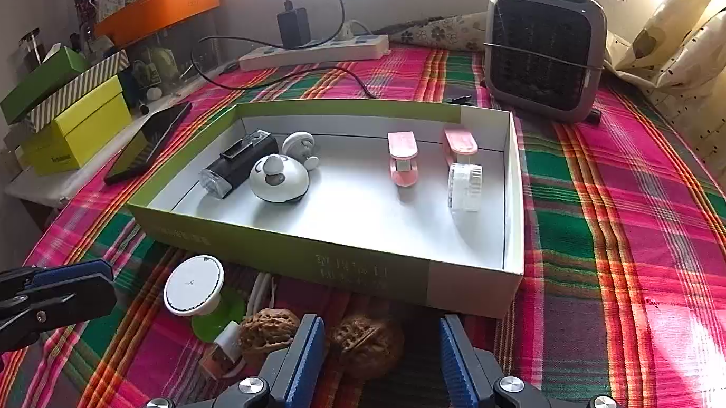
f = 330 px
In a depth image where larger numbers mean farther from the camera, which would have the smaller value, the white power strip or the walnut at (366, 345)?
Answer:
the walnut
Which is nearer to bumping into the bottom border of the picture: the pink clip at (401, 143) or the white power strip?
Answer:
the pink clip
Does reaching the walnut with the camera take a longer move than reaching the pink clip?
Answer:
no
